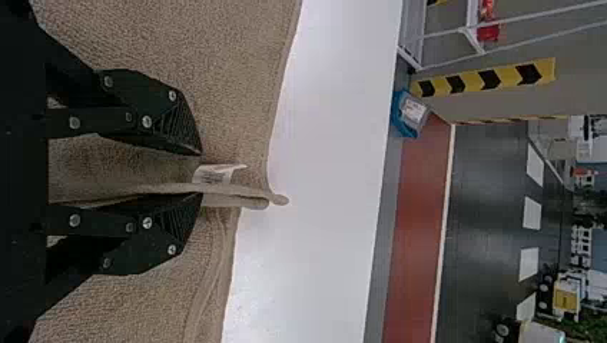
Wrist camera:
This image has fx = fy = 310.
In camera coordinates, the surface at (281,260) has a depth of 0.29 meters.
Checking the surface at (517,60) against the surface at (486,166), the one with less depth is the surface at (517,60).
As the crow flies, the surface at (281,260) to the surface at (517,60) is 1.96 meters.
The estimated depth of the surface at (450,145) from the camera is 2.80 meters.
